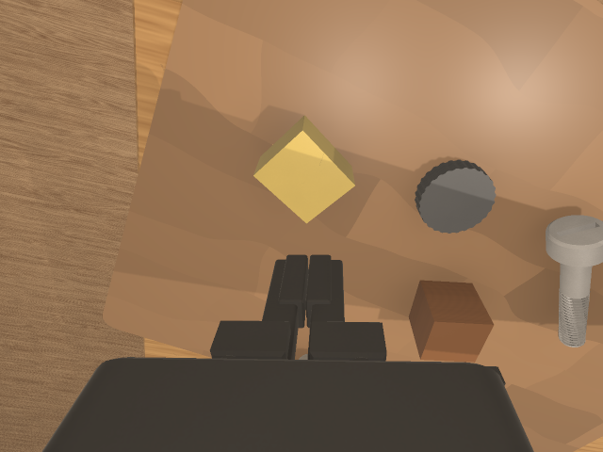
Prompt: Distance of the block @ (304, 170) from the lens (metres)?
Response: 0.210 metres, roughly.

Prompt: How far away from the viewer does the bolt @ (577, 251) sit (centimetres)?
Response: Its depth is about 22.6 centimetres.

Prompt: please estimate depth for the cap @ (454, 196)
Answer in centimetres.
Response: I'd say 23.2 centimetres.

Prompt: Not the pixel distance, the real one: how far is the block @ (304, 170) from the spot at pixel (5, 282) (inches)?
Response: About 54.8 inches, straight-line.

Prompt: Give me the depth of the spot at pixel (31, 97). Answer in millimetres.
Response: About 857 millimetres from the camera.

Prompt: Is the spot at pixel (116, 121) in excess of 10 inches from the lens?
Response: yes

